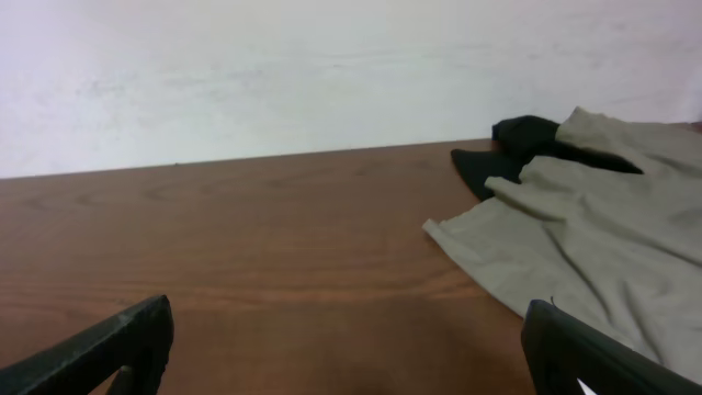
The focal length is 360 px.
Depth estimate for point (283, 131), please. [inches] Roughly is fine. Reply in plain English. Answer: The range from the camera to point (283, 131) is 24 inches.
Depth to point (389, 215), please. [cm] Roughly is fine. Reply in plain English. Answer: Point (389, 215) is at a depth of 43 centimetres.
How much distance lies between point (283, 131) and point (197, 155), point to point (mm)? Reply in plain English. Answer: From point (283, 131) to point (197, 155) it is 161 millimetres.
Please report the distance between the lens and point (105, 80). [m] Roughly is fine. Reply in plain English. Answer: Point (105, 80) appears at a camera distance of 0.56 metres.
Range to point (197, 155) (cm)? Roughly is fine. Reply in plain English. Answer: The camera is separated from point (197, 155) by 62 centimetres.
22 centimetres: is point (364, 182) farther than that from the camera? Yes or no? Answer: Yes.
